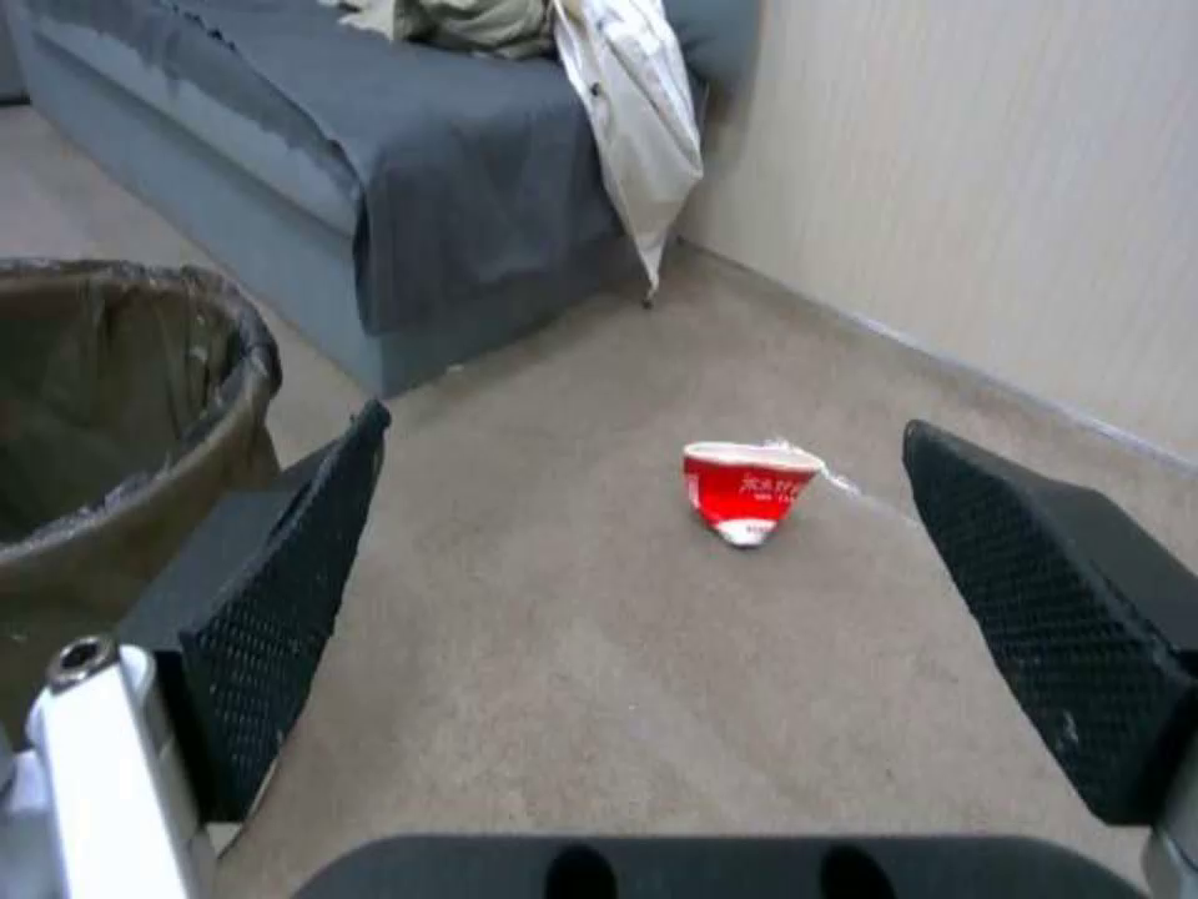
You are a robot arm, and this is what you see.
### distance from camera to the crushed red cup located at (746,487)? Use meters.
0.708 m

